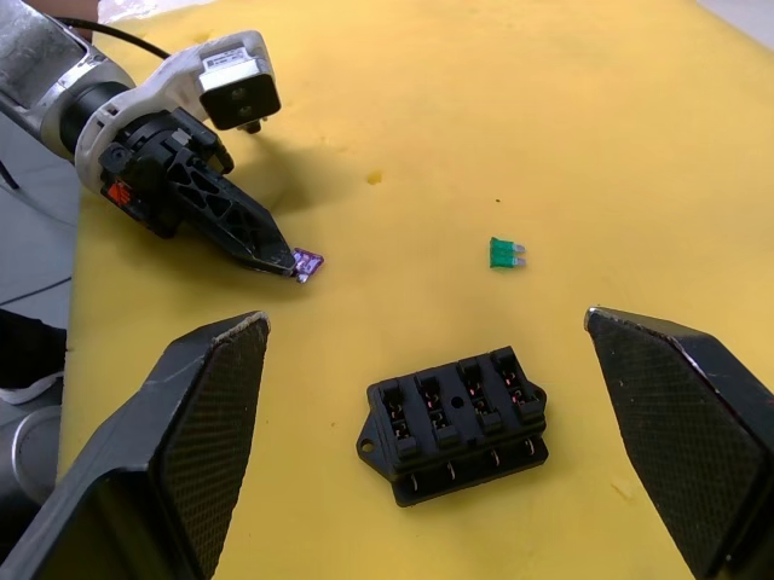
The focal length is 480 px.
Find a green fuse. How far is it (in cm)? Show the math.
Position in the image: (503, 250)
Endpoints: (490, 252), (523, 252)
Span in pixels = 523 - 490 = 33 px
Real span ≈ 1.8 cm
Distance from the camera = focal length · real span / span in pixels = 480 · 1.8 / 33 = 26.2 cm
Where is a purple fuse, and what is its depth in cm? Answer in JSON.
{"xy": [307, 262], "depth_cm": 25.8}
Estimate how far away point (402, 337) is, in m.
0.23
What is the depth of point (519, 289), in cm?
24.1
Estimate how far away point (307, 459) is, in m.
0.19
